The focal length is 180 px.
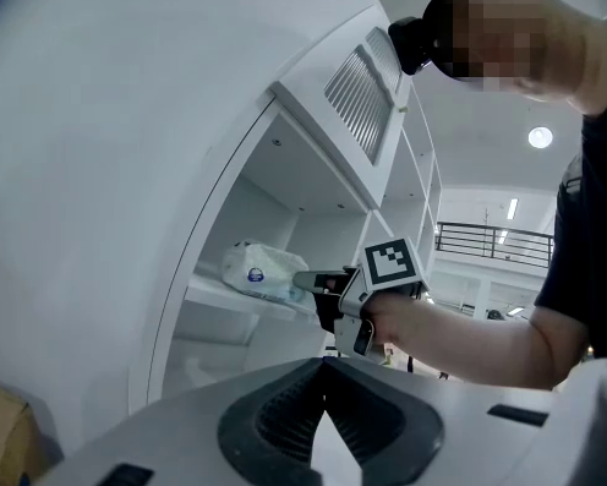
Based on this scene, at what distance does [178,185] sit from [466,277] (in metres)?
4.892

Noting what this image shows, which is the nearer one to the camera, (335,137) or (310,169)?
(335,137)

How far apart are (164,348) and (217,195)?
0.170m

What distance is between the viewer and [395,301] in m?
0.195

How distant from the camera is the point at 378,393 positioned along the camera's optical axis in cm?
5.7

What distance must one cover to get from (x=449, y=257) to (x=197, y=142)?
473.3cm

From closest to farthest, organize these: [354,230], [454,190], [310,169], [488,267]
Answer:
[310,169] → [354,230] → [488,267] → [454,190]

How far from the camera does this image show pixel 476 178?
3850mm

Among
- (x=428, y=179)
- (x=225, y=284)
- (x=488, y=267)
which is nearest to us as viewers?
(x=225, y=284)

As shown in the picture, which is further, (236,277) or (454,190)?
(454,190)

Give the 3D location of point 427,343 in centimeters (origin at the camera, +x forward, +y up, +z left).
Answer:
(16.3, -11.2, -14.0)

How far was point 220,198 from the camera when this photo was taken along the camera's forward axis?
0.185 m

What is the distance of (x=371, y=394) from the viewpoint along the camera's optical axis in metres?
0.059

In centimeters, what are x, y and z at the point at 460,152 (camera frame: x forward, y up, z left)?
(363.0, 246.8, -397.1)

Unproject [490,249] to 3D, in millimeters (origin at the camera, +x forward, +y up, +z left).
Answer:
(3154, -28, -4378)

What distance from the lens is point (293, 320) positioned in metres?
0.269

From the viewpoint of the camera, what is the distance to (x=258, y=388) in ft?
0.215

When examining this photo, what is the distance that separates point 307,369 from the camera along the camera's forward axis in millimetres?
87

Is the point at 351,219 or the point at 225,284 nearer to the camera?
the point at 225,284

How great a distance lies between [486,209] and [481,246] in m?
1.202

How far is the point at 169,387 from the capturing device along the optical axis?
0.829 feet

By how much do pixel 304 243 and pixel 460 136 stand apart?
17.751 ft

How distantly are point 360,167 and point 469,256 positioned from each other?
453.4 centimetres
